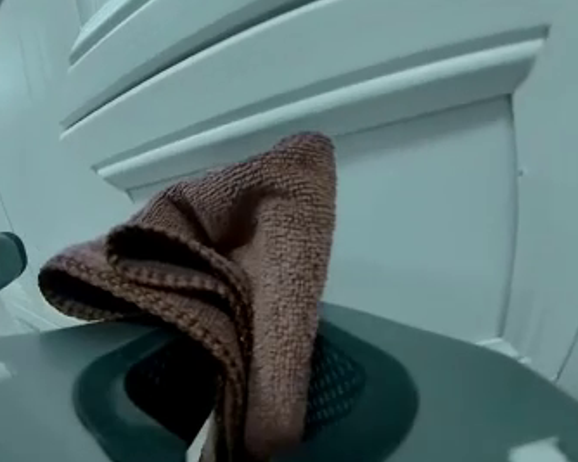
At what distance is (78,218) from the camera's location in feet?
0.56

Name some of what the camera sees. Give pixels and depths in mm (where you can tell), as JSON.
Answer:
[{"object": "cloth", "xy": [229, 272]}, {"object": "drawer panel", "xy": [400, 186], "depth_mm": 100}]

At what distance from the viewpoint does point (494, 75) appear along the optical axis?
2.66 inches

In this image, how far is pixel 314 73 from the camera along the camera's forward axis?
0.08 metres

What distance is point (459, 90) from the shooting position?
0.07m

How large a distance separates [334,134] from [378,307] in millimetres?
88

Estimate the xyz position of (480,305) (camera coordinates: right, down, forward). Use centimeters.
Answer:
(9.4, 4.0, 11.8)

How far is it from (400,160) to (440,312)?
3.21 inches

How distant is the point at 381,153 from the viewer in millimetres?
95

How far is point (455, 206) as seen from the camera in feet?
0.32

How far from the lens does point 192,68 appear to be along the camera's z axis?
8.9 centimetres

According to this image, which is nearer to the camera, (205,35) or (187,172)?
(205,35)

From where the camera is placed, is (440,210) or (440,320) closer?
(440,210)

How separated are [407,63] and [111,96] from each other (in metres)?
0.14

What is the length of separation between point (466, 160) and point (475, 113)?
1.8 cm

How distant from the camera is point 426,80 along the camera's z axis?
2.90 inches

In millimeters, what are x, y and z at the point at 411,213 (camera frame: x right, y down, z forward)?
(50, -6, 104)

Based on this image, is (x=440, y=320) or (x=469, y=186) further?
(x=440, y=320)
